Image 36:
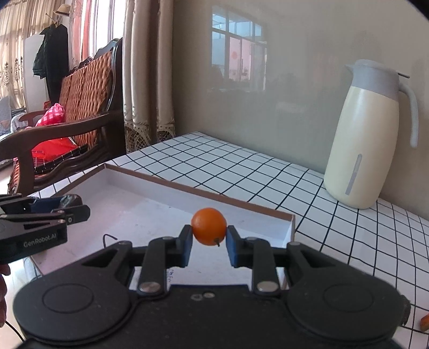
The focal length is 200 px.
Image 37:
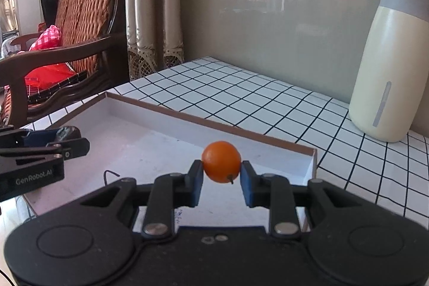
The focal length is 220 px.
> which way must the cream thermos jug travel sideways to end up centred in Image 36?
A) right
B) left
B
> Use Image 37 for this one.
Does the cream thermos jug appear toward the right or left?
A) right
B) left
A
